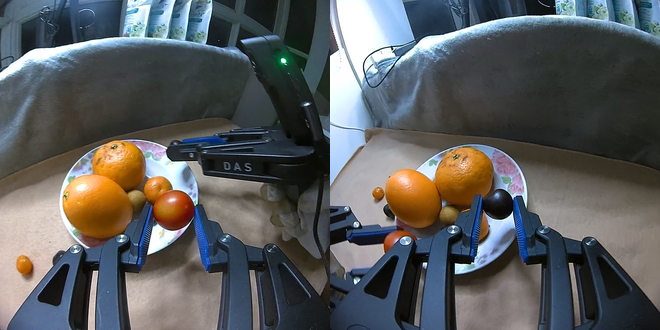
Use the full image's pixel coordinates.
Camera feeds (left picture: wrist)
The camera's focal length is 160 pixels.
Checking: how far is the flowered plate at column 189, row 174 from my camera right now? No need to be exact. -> Depth: 0.21 m.
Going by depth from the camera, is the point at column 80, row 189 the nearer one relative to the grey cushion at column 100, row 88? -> Yes.
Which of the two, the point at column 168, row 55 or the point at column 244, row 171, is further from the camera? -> It would be the point at column 168, row 55.
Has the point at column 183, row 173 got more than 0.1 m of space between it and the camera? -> Yes.
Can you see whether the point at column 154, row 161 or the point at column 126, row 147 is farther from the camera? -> My answer is the point at column 154, row 161.
